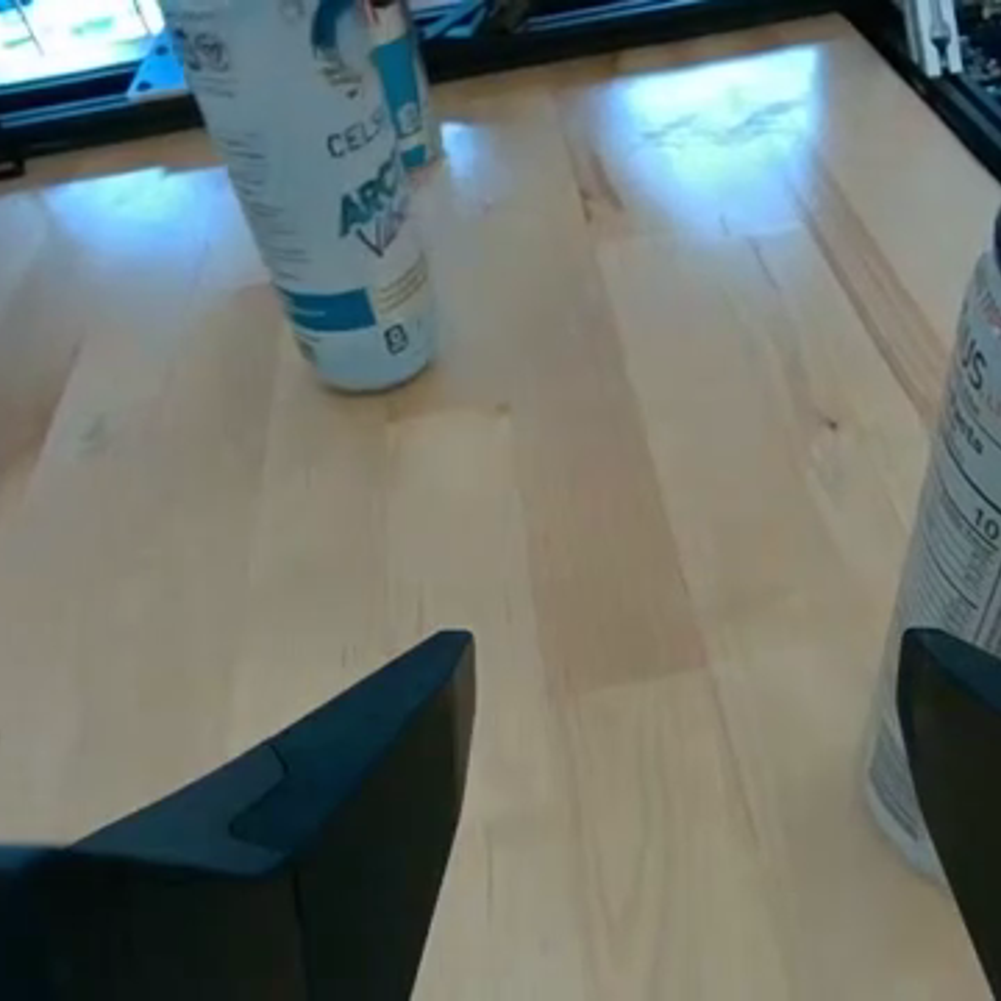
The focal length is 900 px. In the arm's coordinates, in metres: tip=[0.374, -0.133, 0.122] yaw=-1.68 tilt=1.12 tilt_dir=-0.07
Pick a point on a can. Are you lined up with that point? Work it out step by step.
Can: pixel (279, 54)
Where the gripper would land if lowered vertically: (691, 992)
Gap right in the picture ≈ -0.098 m
Gap up in the picture ≈ 0.205 m
Picture right, in the arm's axes = (cos(yaw), sin(yaw)) = (cos(-1.68), sin(-1.68)) = (-0.109, -0.994)
Picture up, in the arm's axes = (-sin(yaw), cos(yaw)) = (0.994, -0.109)
Move = gap right × picture right + gap up × picture up = -0.098 × (-0.109, -0.994) + 0.205 × (0.994, -0.109) = (0.214, 0.075) m
New position = tip + move = (0.374, -0.133) + (0.214, 0.075) = (0.588, -0.058) m
Length of the move = √(0.214² + 0.075²) = 0.227 m
Lined up (within 0.02 m)? 0.227 ≥ 0.02, so no
